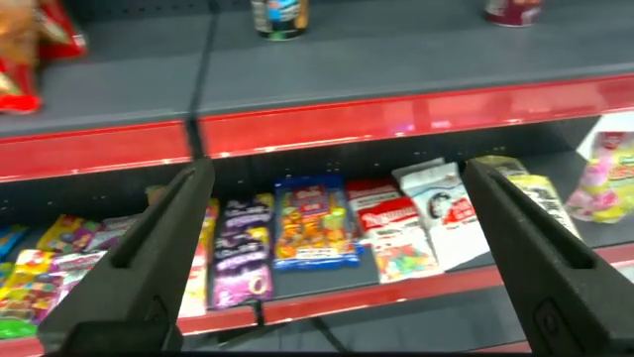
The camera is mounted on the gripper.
> How far does the camera sit from pixel (28, 80)? Round it.
34 cm
> Which sits closer to the camera, pixel (291, 143) or pixel (132, 75), in this frame?
Pixel (291, 143)
> Given pixel (255, 44) and pixel (275, 290), return the one farther from the camera.
Pixel (275, 290)
> What's the camera depth reading for pixel (35, 76)? Round it.
37 cm
